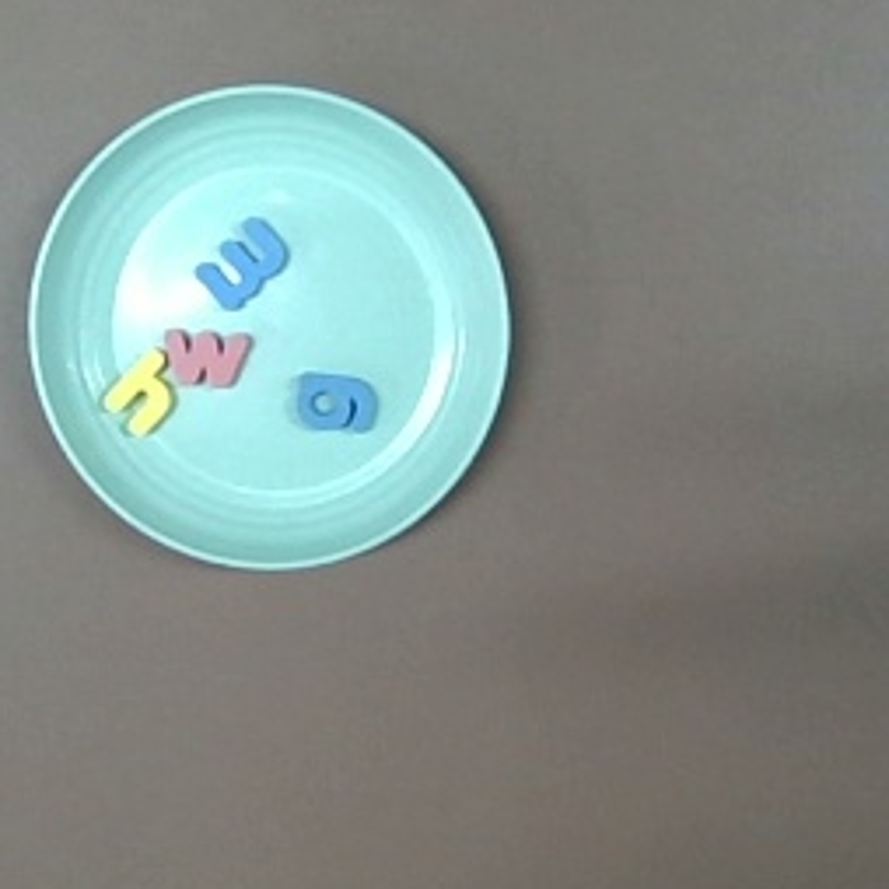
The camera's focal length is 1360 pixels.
For the green plate, the width is 0.20m.
Straight-line distance, the green plate located at (407, 474) to the yellow hooked letter located at (138, 393): 0.12m.
